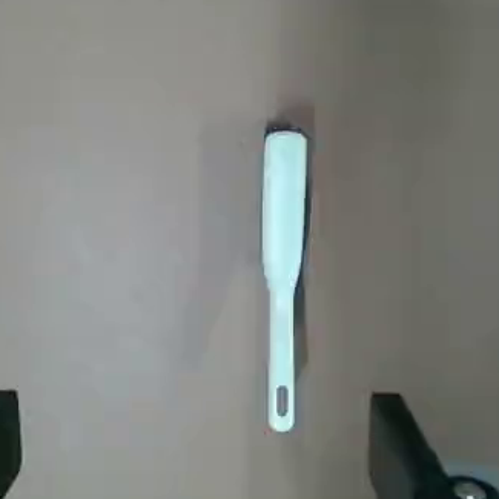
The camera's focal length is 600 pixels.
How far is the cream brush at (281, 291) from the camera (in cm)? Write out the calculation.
Real size: about 27.4 cm
Edges: (276, 430), (287, 129)
Size in pixels = sqrt((287 - 276)^2 + (430 - 129)^2) = 301 px
Distance = focal length * real size / size in pixels = 600 * 27.4 / 301 = 54.6 cm
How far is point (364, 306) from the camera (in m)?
0.619
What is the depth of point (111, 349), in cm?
62.6
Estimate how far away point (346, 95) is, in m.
0.592
